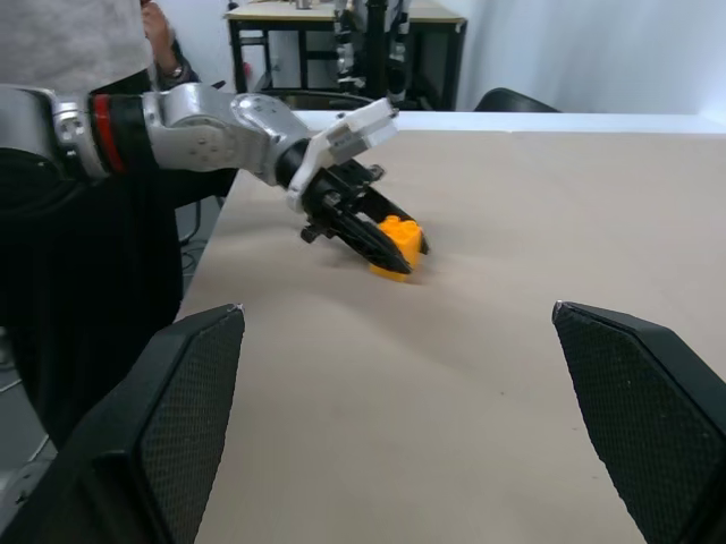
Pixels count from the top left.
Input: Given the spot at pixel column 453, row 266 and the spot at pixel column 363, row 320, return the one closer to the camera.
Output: Going with the spot at pixel column 363, row 320.
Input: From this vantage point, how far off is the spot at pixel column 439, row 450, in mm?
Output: About 229 mm from the camera.
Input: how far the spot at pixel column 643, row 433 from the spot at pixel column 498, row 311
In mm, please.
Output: It comes to 256 mm.
